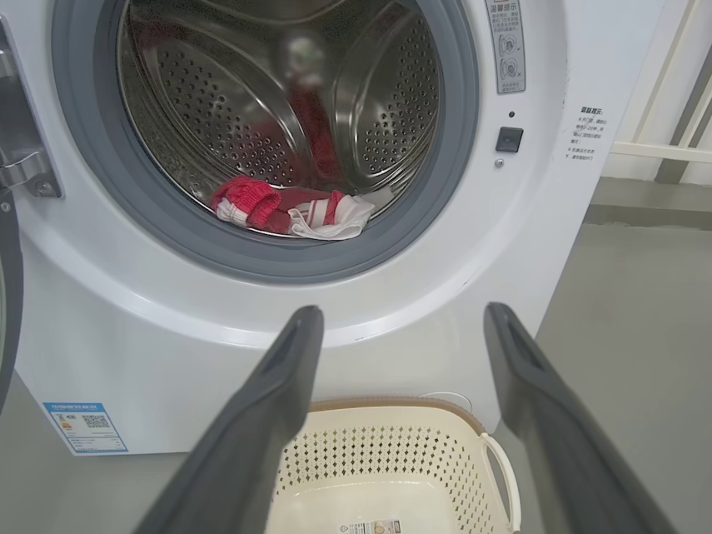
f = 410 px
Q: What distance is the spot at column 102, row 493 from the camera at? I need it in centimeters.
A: Depth: 56.1 cm.
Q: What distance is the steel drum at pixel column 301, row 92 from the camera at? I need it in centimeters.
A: Depth: 69.2 cm.
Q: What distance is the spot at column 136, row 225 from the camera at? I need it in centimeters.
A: Depth: 40.6 cm.
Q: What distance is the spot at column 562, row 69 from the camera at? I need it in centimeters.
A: Depth: 32.1 cm.
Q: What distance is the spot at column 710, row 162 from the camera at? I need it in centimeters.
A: Depth: 139.7 cm.
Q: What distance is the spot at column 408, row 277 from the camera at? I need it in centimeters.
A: Depth: 44.9 cm.
